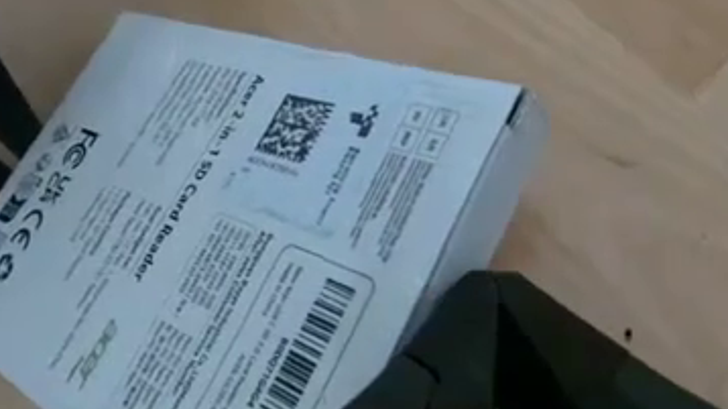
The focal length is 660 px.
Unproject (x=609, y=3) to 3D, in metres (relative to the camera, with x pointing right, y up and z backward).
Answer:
(0.062, 0.051, -0.158)

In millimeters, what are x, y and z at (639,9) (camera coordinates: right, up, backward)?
(68, 48, -156)

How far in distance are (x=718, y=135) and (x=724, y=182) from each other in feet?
0.04

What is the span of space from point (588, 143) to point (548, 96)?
0.02 meters

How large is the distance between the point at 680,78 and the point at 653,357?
0.07m

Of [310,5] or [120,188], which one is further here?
[310,5]

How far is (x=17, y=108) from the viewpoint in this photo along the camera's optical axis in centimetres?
16.5

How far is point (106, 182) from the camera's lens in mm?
153

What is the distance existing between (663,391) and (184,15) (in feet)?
0.55

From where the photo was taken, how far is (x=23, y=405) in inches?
6.41

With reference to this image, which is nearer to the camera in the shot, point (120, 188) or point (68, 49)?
point (120, 188)

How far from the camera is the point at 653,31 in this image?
15.3cm

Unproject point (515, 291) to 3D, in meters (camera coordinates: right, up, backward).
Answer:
(0.022, -0.013, -0.093)

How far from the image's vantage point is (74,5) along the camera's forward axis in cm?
20.4

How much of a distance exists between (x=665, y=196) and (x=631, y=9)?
0.05 m

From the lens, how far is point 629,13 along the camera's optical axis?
0.511ft

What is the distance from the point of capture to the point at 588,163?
14.6cm

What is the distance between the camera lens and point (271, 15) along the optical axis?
0.604 feet

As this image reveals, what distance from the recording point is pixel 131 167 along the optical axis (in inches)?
5.98

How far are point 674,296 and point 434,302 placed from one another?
0.06 meters
